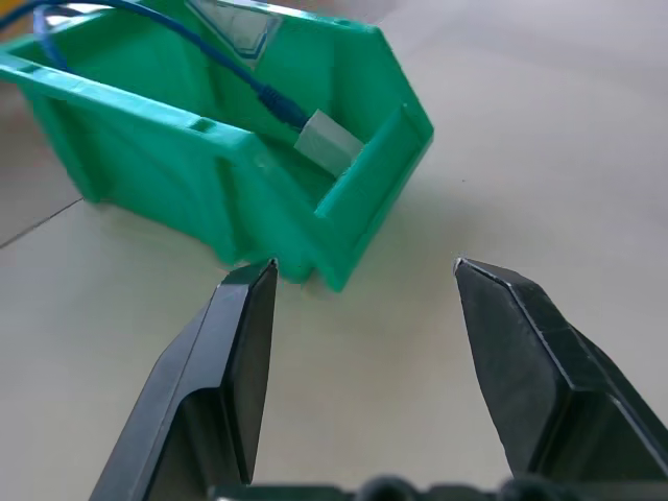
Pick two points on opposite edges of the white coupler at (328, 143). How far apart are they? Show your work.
Physical span ≈ 2.4 cm
Edges: (315, 162), (341, 126)
Apparent span = sqrt((341 - 315)^2 + (162 - 126)^2) = 44 px
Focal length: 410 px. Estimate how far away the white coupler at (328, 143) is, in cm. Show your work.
Depth = focal length * physical span / apparent span = 410 * 2.4 / 44 = 22.4 cm
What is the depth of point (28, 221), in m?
0.227
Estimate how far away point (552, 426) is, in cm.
6.3
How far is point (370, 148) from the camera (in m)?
0.190
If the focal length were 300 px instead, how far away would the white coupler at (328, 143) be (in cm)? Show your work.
Depth = focal length * physical span / apparent span = 300 * 2.4 / 44 = 16.4 cm
